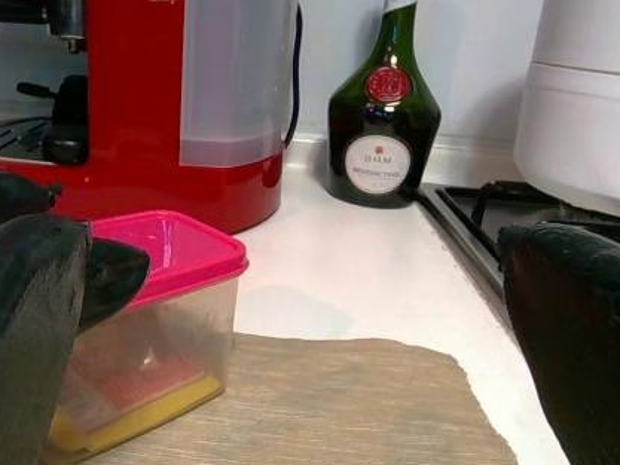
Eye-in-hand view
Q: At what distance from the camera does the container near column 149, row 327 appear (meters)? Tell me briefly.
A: 0.211m.
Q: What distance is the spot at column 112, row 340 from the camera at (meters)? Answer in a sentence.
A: I'd say 0.202m.
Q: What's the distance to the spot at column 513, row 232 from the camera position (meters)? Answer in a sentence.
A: It's roughly 0.101m from the lens.
